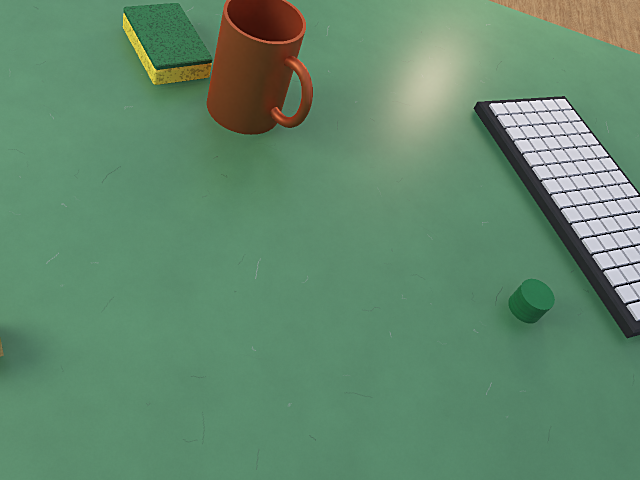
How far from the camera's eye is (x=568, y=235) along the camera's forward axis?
664mm

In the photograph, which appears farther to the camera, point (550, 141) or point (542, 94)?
point (542, 94)

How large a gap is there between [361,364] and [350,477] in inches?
3.53

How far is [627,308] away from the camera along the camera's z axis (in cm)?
62.3

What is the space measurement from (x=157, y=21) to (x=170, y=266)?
279 mm

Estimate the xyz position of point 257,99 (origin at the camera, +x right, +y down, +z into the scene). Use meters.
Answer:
(-0.057, -0.127, 0.614)

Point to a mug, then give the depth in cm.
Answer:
[258,66], 58.5 cm

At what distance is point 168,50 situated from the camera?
25.66 inches

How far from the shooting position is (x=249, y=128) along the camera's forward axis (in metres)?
0.642

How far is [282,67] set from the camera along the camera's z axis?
1.950 feet

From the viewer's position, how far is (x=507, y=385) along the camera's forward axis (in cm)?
55.3

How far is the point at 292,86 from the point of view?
70.9 centimetres

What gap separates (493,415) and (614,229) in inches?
10.39

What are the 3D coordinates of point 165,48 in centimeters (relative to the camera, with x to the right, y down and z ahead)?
(-14.9, -18.4, 65.2)

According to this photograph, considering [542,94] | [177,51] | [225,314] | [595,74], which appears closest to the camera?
[225,314]

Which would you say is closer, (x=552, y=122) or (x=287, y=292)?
(x=287, y=292)

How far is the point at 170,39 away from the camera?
66.2 centimetres

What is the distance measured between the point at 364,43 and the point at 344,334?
0.395 m

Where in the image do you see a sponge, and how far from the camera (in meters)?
(166,43), 0.657 meters
